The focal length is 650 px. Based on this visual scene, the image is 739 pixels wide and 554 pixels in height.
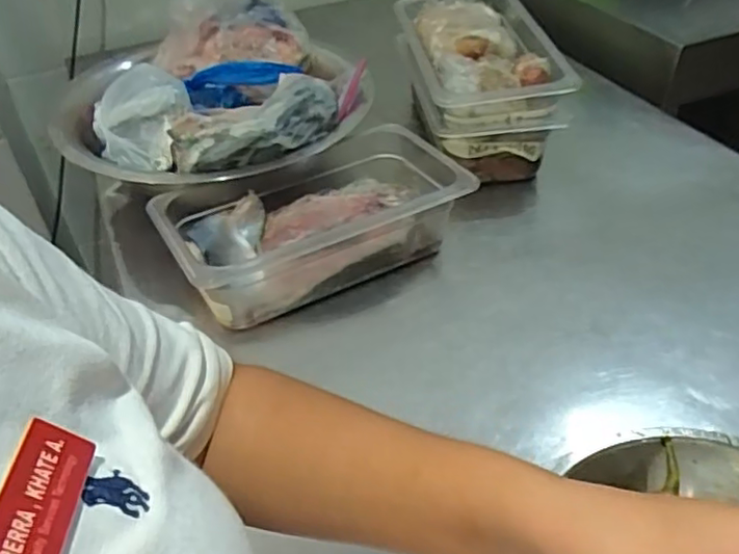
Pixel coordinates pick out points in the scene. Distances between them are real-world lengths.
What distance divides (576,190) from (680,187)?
125 millimetres

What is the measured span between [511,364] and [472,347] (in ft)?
0.141

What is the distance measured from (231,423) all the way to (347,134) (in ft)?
1.647

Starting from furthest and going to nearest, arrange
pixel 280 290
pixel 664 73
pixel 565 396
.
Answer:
pixel 664 73 > pixel 280 290 > pixel 565 396

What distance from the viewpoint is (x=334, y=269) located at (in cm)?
65.8

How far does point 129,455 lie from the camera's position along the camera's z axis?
213 mm

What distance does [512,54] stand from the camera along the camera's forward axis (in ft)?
2.900

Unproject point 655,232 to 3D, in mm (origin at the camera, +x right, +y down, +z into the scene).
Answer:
(329, -51, 762)

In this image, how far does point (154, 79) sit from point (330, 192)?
0.796 ft

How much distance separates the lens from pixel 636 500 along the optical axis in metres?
0.226

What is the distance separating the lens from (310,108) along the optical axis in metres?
0.735

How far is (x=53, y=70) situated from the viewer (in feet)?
3.993

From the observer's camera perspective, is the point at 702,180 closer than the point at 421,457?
No

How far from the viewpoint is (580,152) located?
91.8cm

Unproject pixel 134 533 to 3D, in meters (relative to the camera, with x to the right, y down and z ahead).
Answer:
(-0.071, 0.078, 0.192)

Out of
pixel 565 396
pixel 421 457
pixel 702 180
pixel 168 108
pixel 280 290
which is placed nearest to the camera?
pixel 421 457

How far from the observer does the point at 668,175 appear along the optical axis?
0.852 metres

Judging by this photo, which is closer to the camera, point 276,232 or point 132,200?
point 276,232

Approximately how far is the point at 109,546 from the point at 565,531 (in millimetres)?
150

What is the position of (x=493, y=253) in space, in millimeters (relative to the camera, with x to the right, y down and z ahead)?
(142, -27, 753)

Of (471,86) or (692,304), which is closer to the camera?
(692,304)

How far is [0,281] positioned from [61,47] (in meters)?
1.163

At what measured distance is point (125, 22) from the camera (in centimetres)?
117.3
